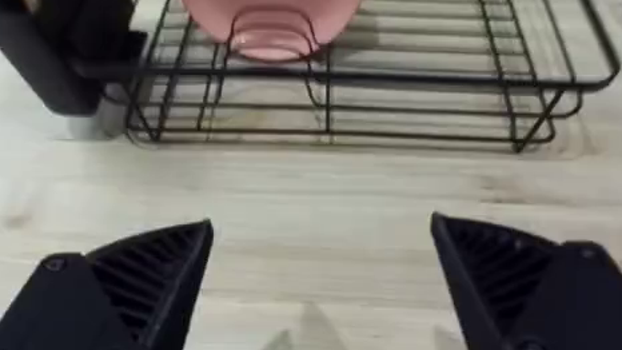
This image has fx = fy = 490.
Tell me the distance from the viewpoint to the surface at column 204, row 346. About 32.9 centimetres.
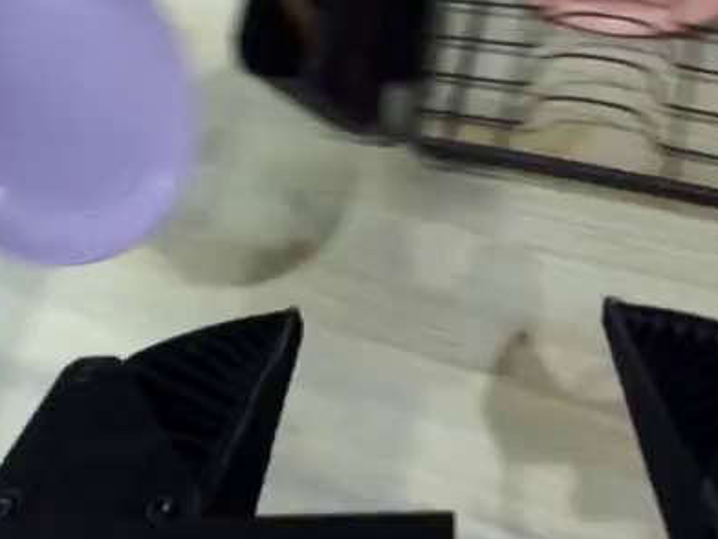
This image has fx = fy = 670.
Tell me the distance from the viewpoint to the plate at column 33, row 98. About 37.2 centimetres.
